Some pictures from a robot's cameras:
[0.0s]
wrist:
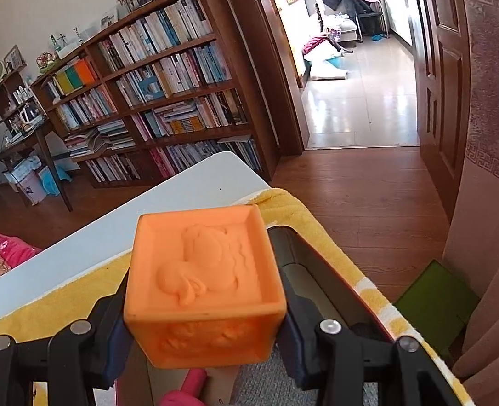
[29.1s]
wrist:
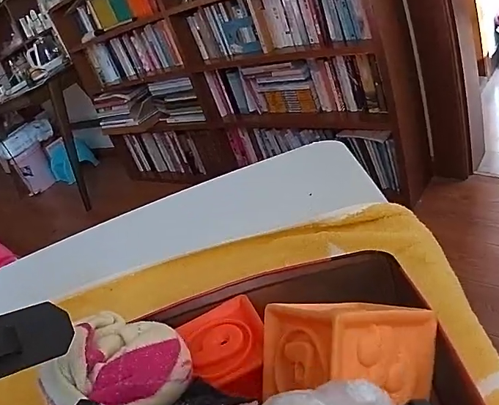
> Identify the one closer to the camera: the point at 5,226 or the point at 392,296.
point at 392,296
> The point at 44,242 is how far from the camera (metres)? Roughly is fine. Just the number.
2.2
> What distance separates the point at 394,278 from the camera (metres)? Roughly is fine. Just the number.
0.2
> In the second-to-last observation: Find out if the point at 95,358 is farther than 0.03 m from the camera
yes
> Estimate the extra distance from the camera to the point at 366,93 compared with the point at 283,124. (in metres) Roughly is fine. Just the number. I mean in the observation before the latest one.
0.6
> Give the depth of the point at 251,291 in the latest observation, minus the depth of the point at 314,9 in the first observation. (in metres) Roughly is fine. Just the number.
-2.9
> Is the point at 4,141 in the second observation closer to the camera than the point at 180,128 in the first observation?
no
